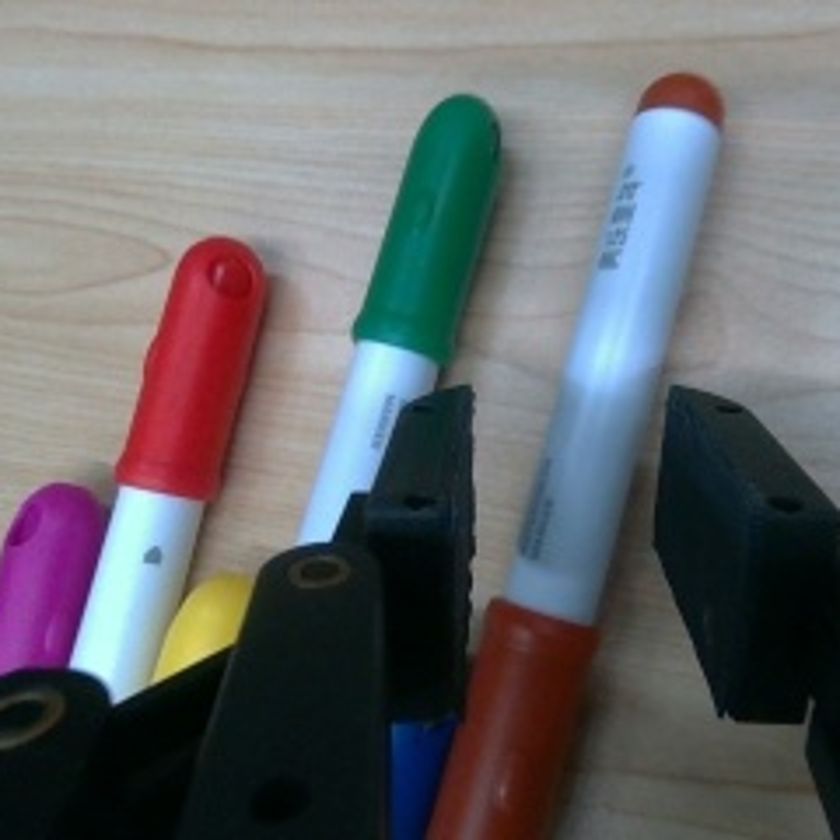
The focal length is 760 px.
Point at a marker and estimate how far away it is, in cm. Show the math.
Pixel: (197, 365)
Endpoints: (123, 457), (218, 483)
Size in pixels = √((218 - 123)² + (483 - 457)²) = 98 px
Real size ≈ 1.6 cm
Depth = focal length · real size / size in pixels = 760 · 1.6 / 98 = 12.4 cm
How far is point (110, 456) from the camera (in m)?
0.149
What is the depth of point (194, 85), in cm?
16.3
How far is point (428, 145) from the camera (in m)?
0.128
